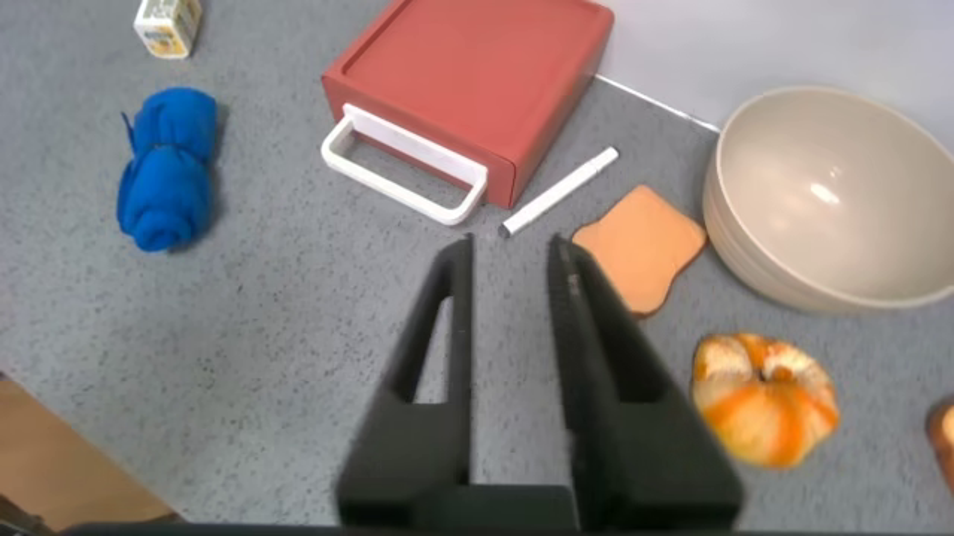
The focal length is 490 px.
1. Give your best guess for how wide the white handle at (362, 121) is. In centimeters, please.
I'd put it at 6.0 centimeters.
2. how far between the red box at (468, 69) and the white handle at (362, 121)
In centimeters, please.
Looks like 10.8 centimeters.
